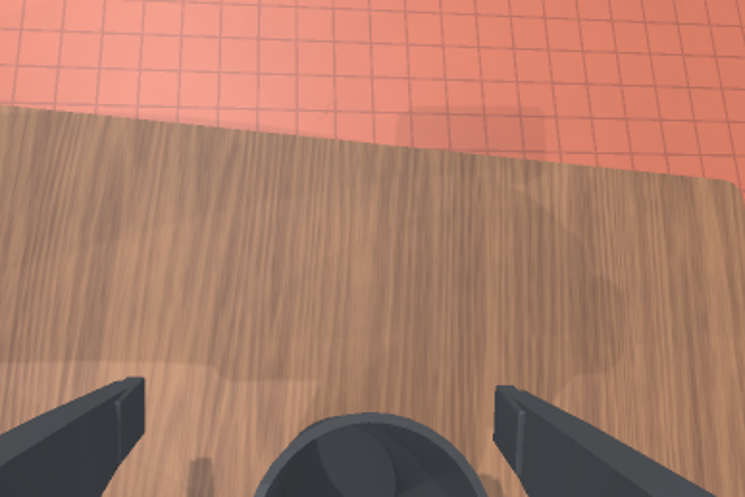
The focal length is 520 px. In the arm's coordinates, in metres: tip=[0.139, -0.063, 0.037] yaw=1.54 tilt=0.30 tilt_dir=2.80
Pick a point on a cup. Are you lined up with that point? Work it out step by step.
Cup: at (372, 478)
Spot straight below the gripper: (305, 388)
Error right in the image: about 0.029 m
Error up in the image: about -0.036 m
Image right, in the arm's axes = (cos(yaw), sin(yaw)) = (cos(1.54), sin(1.54)) = (0.031, 1.000)
Image up, in the arm's axes = (-sin(yaw), cos(yaw)) = (-1.000, 0.031)
Move = error right * image right + error up * image up = 0.029 * (0.031, 1.000) + (-0.036) * (-1.000, 0.031) = (0.037, 0.028) m
Goal = tip + move = (0.139, -0.063) + (0.037, 0.028) = (0.176, -0.035) m
Distance to move = sqrt(0.037^2 + 0.028^2) = 0.046 m
Lined up (within 0.02 m)? 0.046 >= 0.02, so no
